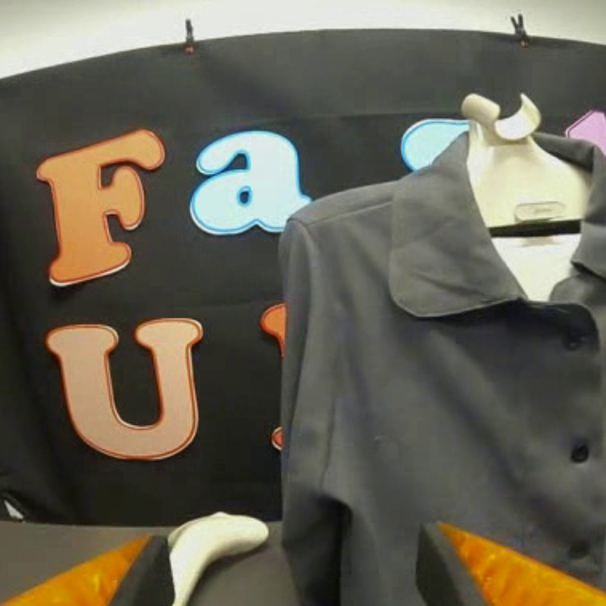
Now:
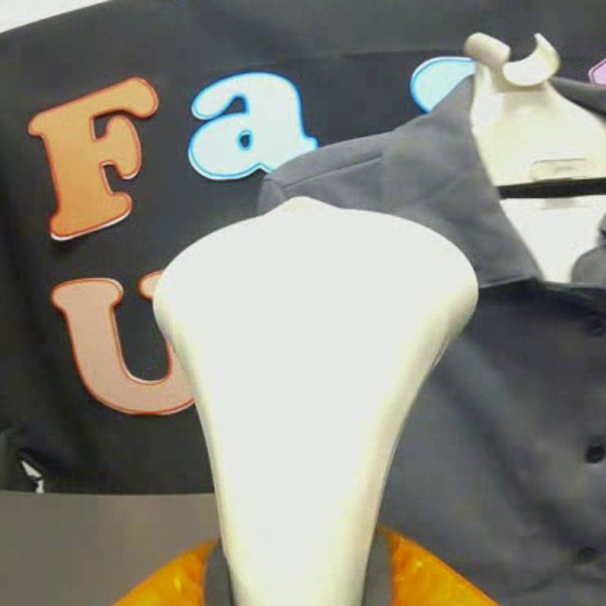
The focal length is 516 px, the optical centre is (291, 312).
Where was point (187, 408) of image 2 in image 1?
[176, 454]
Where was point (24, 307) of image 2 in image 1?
[16, 351]
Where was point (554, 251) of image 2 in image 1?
[534, 280]
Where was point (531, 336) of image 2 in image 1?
[518, 351]
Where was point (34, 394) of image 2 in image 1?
[21, 437]
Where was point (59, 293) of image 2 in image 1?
[54, 337]
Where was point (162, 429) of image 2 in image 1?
[147, 477]
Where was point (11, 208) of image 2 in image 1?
[11, 252]
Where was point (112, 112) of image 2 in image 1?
[119, 162]
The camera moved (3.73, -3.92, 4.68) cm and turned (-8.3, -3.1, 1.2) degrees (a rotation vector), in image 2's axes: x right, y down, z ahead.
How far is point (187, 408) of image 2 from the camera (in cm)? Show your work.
In image 1: (176, 454)
Lens distortion: too large to triangulate
Estimated depth ≈ 106.0 cm
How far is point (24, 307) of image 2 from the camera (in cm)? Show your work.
In image 1: (16, 351)
Lens distortion: too large to triangulate
Estimated depth ≈ 104.7 cm
